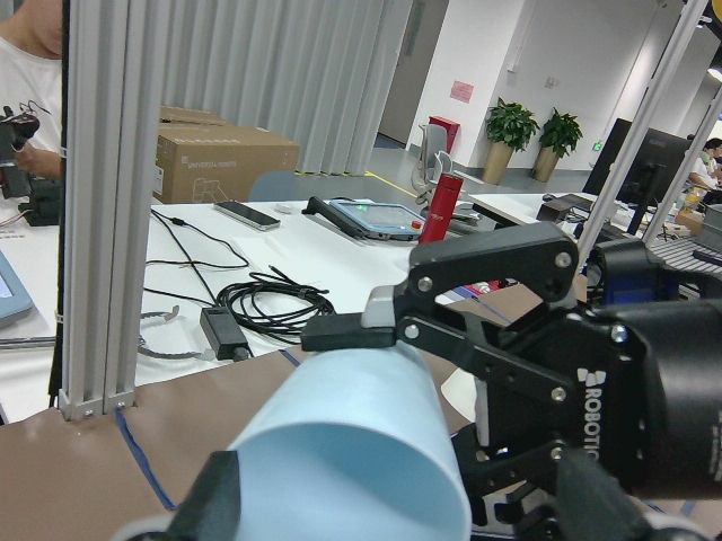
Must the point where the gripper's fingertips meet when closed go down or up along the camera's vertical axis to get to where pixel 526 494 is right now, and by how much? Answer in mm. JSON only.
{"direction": "down", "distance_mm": 37}

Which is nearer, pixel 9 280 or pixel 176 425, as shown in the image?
pixel 176 425

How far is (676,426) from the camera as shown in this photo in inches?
6.83

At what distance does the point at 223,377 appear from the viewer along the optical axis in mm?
641

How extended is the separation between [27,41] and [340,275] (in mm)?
974

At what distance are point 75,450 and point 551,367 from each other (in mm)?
469

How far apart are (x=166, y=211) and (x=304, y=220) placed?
14.15 inches

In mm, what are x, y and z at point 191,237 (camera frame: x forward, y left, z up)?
(1149, 379, 78)

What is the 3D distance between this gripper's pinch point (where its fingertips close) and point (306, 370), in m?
0.05

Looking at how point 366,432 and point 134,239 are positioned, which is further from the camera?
point 134,239

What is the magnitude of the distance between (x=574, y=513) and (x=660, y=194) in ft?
7.04

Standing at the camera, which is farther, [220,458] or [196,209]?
[196,209]

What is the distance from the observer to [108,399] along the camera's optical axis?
20.63 inches

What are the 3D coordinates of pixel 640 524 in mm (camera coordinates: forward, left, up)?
(111, -59, -54)

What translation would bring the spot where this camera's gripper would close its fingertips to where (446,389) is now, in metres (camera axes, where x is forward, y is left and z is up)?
(0.418, -0.078, -0.072)

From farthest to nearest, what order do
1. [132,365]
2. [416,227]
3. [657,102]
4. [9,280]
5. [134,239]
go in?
[416,227]
[657,102]
[9,280]
[132,365]
[134,239]

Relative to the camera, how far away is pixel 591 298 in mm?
287

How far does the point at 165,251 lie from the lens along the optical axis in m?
1.06

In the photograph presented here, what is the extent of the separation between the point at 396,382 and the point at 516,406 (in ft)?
0.19

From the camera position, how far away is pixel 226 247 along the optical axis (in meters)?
1.15

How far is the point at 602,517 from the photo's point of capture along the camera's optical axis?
119mm

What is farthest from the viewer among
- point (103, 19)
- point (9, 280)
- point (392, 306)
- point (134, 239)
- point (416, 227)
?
point (416, 227)

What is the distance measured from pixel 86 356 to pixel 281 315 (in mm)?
453

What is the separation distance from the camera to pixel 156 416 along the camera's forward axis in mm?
554

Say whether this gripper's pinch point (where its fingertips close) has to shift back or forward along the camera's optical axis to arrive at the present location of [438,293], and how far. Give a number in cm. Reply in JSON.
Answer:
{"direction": "forward", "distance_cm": 3.5}

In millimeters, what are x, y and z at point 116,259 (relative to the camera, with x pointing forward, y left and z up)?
(462, 218, 11)

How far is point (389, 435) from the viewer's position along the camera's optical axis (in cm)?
13.9
